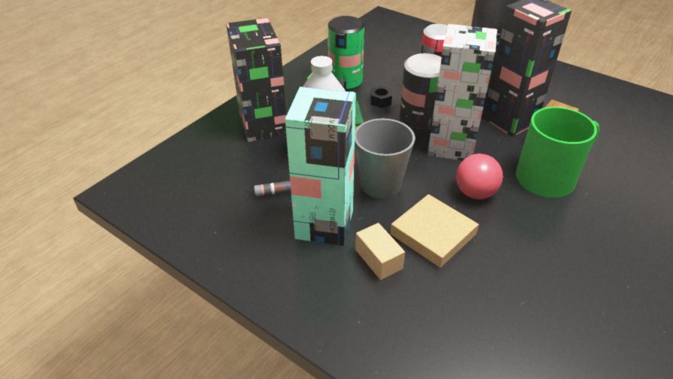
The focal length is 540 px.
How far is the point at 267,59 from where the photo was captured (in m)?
0.830

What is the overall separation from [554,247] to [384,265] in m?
0.246

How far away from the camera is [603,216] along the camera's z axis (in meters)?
0.789

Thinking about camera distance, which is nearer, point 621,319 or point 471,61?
point 621,319

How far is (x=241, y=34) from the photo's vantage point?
2.772 ft

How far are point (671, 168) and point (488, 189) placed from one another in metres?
0.331

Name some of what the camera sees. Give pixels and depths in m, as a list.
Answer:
- box [434, 230]: 0.739 m
- nut [381, 96]: 0.985 m
- cup [383, 167]: 0.763 m

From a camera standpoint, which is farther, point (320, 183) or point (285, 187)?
point (285, 187)

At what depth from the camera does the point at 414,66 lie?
88.8 cm

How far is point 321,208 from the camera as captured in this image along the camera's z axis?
70.7cm

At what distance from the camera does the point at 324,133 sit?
62.3 centimetres

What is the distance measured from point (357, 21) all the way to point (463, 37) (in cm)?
26.5

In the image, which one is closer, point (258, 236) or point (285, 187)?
point (258, 236)

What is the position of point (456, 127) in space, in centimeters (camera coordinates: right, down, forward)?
(18.6, -9.6, 84.2)

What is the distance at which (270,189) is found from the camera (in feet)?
2.669

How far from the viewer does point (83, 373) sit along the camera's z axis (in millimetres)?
1264

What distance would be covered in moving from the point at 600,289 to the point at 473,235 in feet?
0.562

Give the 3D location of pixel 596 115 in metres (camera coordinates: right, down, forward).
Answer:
(0.467, -0.133, 0.974)
